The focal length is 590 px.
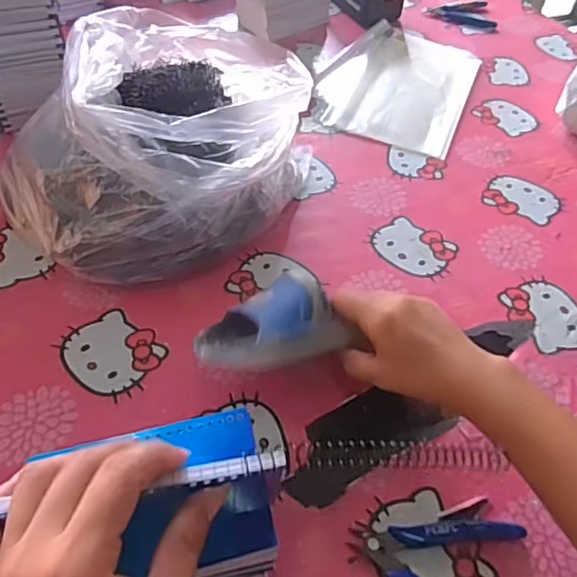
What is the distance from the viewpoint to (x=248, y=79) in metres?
0.596

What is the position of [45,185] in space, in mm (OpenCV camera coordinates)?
(-218, -96, 512)

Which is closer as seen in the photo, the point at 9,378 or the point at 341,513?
the point at 341,513

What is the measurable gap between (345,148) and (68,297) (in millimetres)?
371

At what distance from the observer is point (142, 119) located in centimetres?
46.1

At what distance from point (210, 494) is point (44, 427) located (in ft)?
0.827

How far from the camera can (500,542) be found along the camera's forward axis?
0.457 m

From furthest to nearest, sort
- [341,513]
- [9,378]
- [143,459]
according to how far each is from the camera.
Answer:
[9,378], [341,513], [143,459]

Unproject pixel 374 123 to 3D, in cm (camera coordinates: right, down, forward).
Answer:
(11.3, -22.3, 75.1)

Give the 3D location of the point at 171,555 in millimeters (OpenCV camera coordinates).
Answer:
(-49, 108, 268)

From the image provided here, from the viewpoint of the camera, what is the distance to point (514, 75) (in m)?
0.858

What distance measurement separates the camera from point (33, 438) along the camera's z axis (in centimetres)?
48.0

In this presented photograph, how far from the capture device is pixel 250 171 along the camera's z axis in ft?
1.655

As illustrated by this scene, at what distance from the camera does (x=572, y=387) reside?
53.6 centimetres

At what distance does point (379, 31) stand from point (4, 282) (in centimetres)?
67.8

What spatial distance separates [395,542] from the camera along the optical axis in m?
0.449

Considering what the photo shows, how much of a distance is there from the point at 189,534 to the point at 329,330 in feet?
0.749

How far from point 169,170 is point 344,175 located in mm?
264

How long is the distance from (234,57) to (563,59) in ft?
1.857

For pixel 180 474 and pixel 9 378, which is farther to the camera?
pixel 9 378

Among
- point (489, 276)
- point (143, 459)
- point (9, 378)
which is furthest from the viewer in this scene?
point (489, 276)

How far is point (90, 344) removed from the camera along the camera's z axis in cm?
53.2
